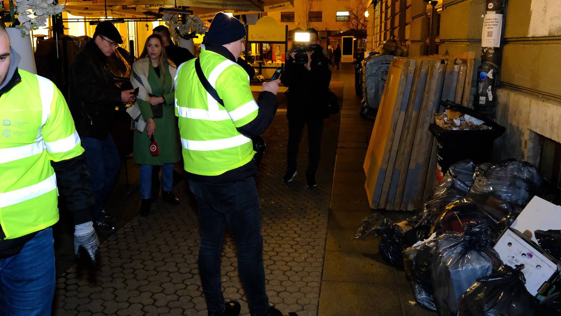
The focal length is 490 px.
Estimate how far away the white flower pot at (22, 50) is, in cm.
386.1
